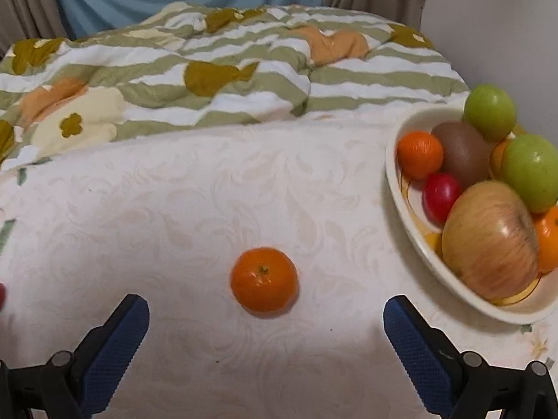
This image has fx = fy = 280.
Q: Which object lies further away from the lens, the tangerine or the striped floral quilt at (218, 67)?
A: The striped floral quilt
Q: 60 mm wide hole, the tangerine pass or not
A: Yes
Q: How far back from the lens is the cream bowl? Answer in millimetres.
A: Approximately 151 mm
